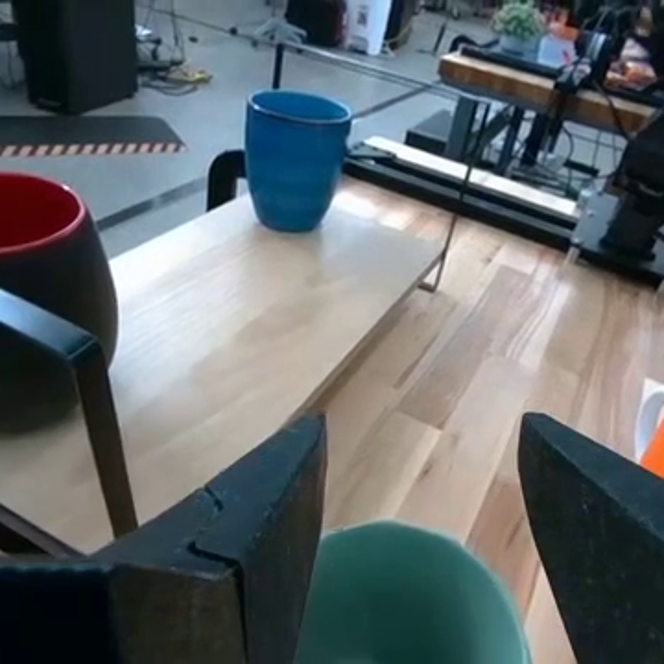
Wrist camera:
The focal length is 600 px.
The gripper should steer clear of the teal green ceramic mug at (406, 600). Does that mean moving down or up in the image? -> up
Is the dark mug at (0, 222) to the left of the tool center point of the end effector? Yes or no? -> yes
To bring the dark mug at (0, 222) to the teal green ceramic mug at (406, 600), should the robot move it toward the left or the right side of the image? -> right
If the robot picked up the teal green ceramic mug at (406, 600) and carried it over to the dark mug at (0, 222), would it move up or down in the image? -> up
